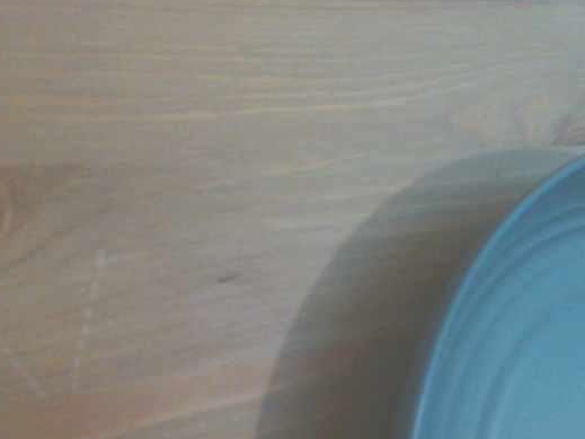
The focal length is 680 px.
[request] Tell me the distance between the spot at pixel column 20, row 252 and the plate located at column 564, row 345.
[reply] about 13.8 cm
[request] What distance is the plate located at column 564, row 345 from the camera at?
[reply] about 18.3 cm
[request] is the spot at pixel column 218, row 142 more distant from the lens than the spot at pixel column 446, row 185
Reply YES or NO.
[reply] NO
